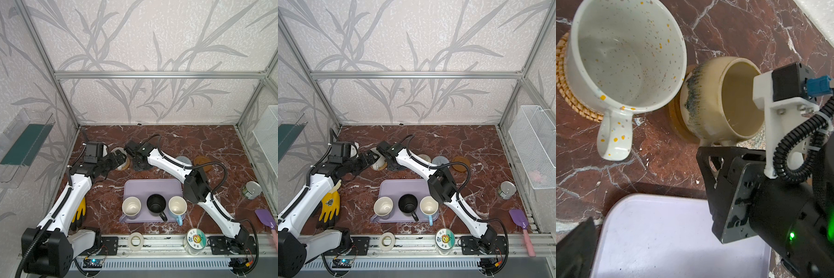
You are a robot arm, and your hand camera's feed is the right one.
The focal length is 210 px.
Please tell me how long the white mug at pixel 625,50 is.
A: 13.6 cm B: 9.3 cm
A
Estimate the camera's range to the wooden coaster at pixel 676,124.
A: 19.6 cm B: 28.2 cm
B
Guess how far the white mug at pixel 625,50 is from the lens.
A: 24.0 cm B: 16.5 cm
A
